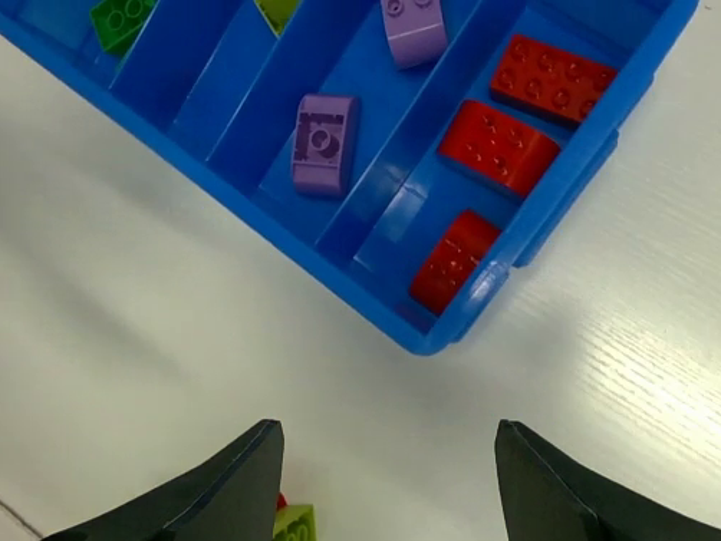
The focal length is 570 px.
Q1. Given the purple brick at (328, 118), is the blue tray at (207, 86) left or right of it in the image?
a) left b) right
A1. a

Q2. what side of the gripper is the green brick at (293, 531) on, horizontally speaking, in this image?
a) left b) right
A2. a

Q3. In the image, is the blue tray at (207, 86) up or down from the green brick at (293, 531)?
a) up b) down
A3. a

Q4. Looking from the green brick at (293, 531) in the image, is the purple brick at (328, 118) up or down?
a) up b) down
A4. a

